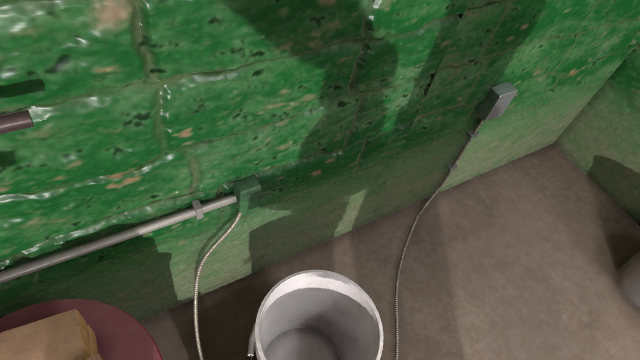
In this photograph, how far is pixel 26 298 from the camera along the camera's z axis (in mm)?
984

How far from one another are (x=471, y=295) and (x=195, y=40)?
131.3 centimetres

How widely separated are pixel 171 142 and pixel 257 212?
423mm

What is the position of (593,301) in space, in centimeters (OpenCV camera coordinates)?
(101.2, 45.0, 165.2)

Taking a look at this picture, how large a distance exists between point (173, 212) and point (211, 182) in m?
0.11

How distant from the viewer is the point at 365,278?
5.121 ft

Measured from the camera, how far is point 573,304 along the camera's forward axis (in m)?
1.63

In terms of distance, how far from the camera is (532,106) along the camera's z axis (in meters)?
1.64

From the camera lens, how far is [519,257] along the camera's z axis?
67.65 inches

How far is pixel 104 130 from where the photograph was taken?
737 millimetres

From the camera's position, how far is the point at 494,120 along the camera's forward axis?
1.57 meters

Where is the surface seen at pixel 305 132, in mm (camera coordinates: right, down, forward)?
(-34, -110, 1038)

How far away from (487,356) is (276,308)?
2.458 feet

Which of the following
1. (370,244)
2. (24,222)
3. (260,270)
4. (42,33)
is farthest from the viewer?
(370,244)

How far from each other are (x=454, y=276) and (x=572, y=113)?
3.105 feet

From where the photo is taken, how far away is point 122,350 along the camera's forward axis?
2.971 feet

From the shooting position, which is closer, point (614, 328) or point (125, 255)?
point (125, 255)

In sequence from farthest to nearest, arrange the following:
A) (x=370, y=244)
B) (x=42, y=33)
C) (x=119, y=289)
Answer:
1. (x=370, y=244)
2. (x=119, y=289)
3. (x=42, y=33)

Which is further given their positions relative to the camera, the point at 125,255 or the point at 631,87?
the point at 631,87

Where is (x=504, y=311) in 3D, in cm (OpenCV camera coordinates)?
(64.9, 46.2, 156.9)

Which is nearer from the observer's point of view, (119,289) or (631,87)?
(119,289)

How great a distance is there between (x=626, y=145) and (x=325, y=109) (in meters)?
1.52

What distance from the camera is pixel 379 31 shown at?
0.90 meters
